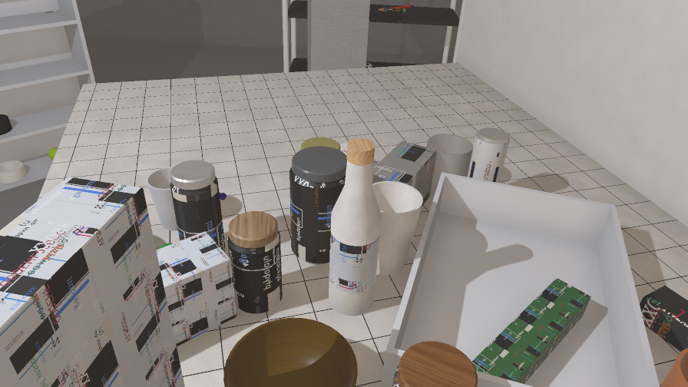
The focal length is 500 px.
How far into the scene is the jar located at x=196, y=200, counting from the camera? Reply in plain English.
651 mm from the camera.
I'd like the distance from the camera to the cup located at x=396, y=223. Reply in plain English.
Its depth is about 650 mm.
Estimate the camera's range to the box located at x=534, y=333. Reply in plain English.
Around 581 mm.
